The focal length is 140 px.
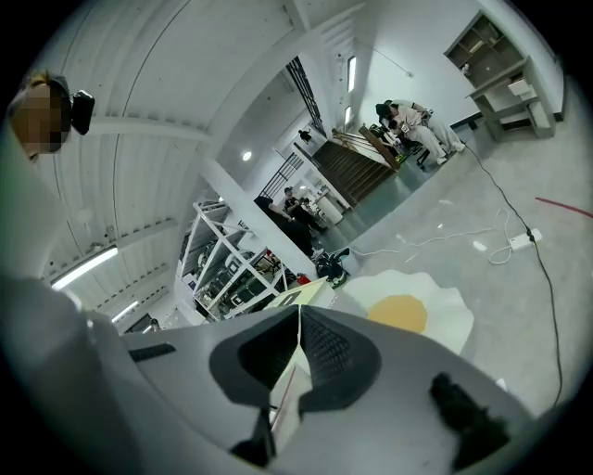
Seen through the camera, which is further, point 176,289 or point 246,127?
point 246,127

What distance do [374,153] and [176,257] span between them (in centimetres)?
642.4

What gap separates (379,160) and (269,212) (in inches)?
135.36

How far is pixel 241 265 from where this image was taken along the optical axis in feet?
5.97

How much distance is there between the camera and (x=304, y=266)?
81.54 inches

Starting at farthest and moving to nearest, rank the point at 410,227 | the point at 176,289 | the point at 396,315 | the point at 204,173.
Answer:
the point at 176,289, the point at 204,173, the point at 410,227, the point at 396,315

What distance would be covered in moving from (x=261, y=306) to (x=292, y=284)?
666 millimetres

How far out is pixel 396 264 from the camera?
1259 mm

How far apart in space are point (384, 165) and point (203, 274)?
486.2 centimetres

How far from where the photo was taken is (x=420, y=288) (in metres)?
0.65

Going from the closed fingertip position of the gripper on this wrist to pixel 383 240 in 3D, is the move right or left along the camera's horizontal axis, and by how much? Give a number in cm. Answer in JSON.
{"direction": "right", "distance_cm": 110.8}

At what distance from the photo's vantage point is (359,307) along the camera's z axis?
888mm

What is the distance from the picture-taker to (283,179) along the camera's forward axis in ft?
25.96

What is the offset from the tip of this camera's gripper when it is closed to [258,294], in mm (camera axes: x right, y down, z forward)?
(-558, 791, 1811)

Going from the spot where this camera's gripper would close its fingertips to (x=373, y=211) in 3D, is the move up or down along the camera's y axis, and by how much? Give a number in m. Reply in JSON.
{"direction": "up", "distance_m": 0.521}

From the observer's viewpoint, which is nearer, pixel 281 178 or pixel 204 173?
pixel 204 173

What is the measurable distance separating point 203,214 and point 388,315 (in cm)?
211.3

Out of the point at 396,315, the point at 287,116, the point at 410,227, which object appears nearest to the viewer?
the point at 396,315

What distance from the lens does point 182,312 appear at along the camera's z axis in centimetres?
428.8

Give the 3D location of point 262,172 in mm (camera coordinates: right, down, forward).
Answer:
(-2180, -4015, 8122)

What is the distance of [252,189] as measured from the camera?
8456mm

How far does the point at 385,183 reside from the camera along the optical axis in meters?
2.92

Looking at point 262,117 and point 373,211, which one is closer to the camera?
point 373,211

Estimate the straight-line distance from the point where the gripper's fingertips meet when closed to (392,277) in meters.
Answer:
1.04

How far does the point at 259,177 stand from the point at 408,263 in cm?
882.6

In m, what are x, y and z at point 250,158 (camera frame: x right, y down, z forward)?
(-2.733, -4.554, 7.286)

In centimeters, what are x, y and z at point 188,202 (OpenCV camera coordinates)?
(-219.2, -68.2, 235.7)
